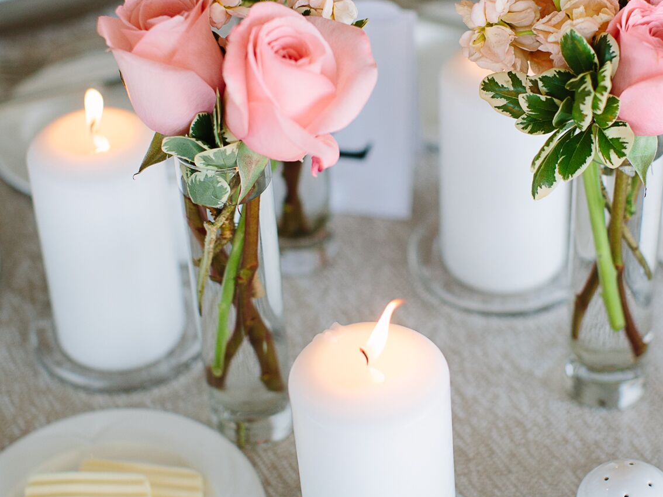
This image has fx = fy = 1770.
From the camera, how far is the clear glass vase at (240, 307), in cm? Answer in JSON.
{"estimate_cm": 87.1}
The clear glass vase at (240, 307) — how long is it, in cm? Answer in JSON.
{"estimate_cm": 13.5}
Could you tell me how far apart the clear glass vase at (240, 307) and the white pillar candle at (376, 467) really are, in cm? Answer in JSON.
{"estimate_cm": 13.8}
